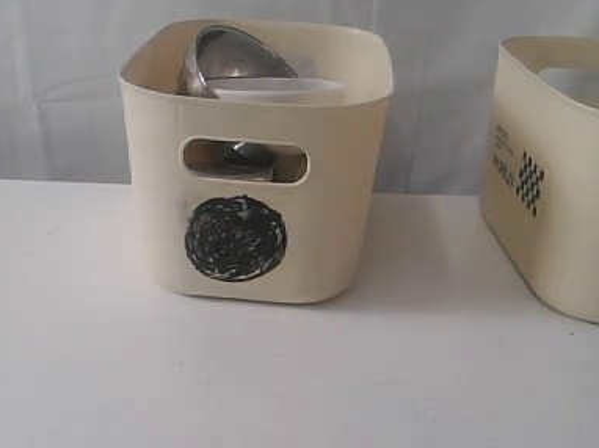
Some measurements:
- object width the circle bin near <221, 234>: 18 cm
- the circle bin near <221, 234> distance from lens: 56 cm
